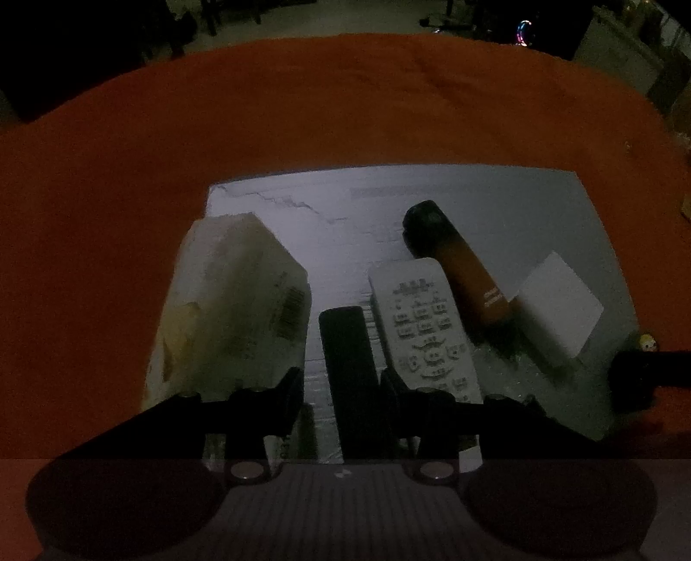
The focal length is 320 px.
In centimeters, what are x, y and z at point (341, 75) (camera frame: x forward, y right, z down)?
(38.2, -0.6, -32.9)

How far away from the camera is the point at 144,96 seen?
1.306 ft

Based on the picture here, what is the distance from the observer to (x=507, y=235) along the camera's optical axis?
0.24 meters

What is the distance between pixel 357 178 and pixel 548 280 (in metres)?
0.17

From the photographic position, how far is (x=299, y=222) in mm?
244

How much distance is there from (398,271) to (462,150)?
217 millimetres

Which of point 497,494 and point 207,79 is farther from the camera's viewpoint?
point 207,79

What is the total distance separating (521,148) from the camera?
330 millimetres

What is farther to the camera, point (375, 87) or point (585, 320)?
point (375, 87)

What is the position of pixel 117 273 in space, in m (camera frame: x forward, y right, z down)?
(0.278, -0.236, -0.034)

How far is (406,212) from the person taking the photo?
24.7cm

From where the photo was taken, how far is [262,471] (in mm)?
61

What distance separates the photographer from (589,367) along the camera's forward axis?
0.21m

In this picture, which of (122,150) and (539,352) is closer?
(539,352)

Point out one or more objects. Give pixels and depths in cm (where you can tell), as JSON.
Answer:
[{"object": "white box", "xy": [557, 302], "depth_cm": 19.5}, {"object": "white tissue pack", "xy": [233, 302]}, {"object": "black bar-shaped remote", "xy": [348, 354], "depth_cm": 16.0}, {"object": "white remote", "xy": [423, 328], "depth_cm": 19.8}, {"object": "white sheet", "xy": [497, 203], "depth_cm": 25.2}, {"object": "orange tablecloth", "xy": [302, 108], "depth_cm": 35.4}]

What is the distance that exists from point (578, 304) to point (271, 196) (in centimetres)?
25.1

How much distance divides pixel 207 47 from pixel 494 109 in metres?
1.85

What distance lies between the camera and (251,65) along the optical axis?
40.4 cm
